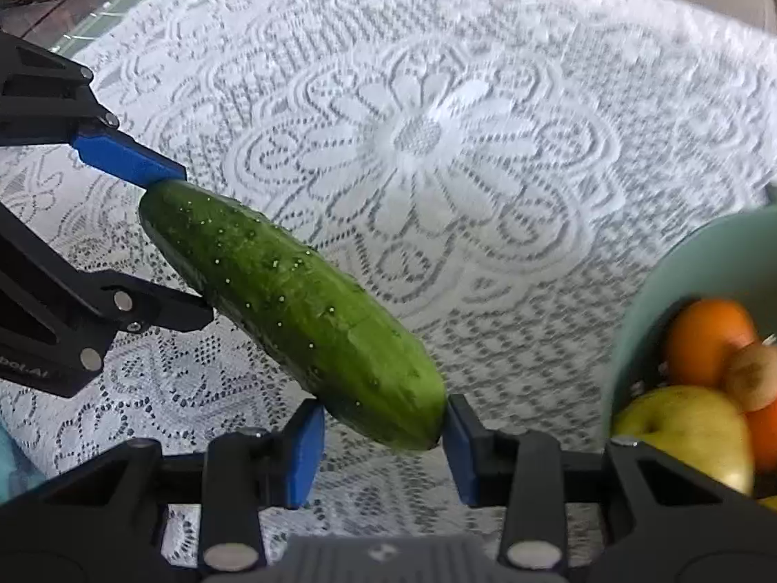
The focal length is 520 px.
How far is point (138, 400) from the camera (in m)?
0.258
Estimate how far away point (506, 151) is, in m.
0.309
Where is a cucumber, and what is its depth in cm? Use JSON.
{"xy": [316, 322], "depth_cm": 13.6}
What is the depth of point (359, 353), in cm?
13.1
